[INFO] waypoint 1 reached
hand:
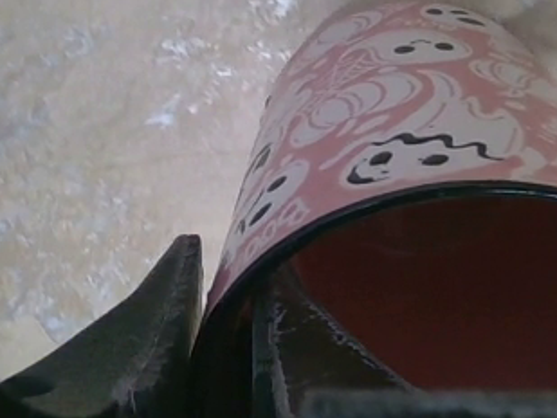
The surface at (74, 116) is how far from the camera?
About 9.4 in from the camera.
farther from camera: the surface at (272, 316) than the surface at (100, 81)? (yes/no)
No
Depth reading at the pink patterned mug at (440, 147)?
Approximately 3.7 in.
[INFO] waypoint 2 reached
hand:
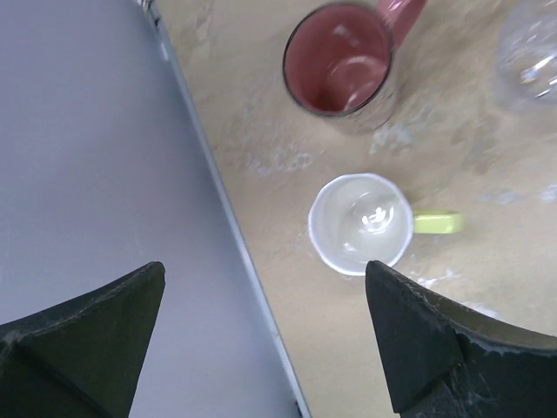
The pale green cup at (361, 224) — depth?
Approximately 15.1 in.
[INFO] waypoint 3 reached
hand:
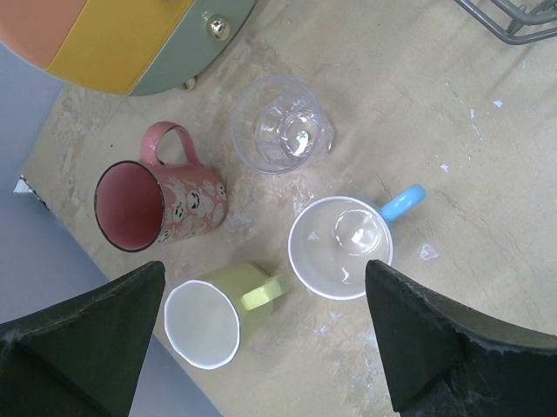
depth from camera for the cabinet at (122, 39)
11.1 in from the camera.
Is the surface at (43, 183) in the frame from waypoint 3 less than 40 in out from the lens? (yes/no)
Yes
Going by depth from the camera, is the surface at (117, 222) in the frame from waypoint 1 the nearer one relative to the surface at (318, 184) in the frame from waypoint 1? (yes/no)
No
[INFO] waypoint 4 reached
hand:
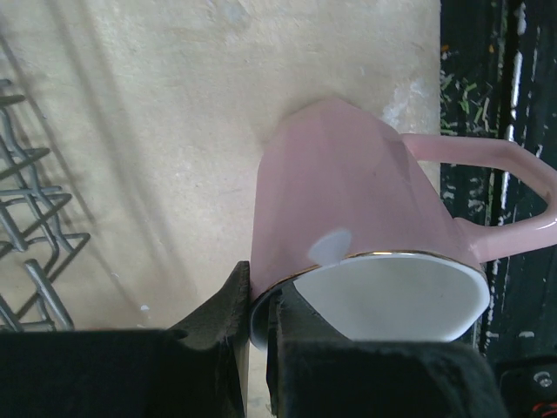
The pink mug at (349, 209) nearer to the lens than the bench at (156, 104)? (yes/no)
Yes
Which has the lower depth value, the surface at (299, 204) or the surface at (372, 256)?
It's the surface at (372, 256).
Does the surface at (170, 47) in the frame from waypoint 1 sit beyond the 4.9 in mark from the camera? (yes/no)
Yes
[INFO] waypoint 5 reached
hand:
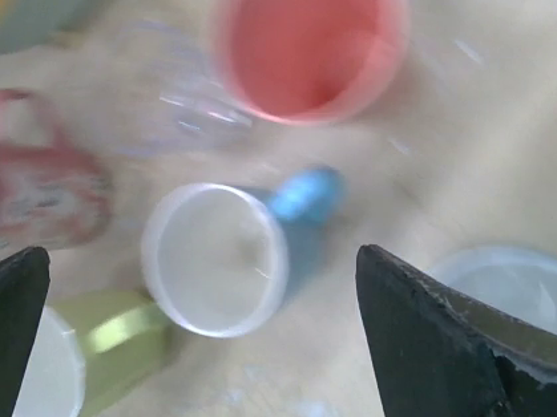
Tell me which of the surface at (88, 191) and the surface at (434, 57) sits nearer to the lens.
Pretty sure it's the surface at (434, 57).
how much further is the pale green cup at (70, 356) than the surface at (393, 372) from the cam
Around 7.4 in, I think.
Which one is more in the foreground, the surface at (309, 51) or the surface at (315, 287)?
The surface at (309, 51), I think.
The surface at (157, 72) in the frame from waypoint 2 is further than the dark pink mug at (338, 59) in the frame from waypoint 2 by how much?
Approximately 4.6 in.
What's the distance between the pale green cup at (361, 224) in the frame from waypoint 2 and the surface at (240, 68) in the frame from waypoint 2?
That's roughly 9.5 in.
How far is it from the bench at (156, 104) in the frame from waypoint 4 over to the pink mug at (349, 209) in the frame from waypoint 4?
It's about 5.5 in.
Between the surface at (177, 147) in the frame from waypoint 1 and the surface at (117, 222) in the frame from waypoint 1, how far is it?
Around 1.5 in.
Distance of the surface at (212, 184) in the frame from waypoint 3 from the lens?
Estimated at 15.2 in.
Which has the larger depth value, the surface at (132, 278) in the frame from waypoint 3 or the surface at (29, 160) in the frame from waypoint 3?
The surface at (29, 160) in the frame from waypoint 3 is further.
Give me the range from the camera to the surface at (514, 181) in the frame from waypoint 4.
The depth is 8.6 in.
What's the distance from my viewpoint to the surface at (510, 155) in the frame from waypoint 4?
Depth: 5.0 in.
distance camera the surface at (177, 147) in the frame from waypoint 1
Somewhere near 9.3 in.
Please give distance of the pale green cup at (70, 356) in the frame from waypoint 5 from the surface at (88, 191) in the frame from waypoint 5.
I get 5.5 in.
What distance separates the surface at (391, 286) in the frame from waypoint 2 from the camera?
It's about 4.5 in away.
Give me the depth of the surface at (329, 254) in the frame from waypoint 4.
Estimated at 3.8 in.
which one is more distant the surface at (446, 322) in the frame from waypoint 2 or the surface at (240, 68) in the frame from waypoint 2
The surface at (240, 68) in the frame from waypoint 2 is the more distant one.
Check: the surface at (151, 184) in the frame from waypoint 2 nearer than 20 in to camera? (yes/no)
Yes
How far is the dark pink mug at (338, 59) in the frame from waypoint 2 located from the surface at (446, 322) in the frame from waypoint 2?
Roughly 12.9 in.
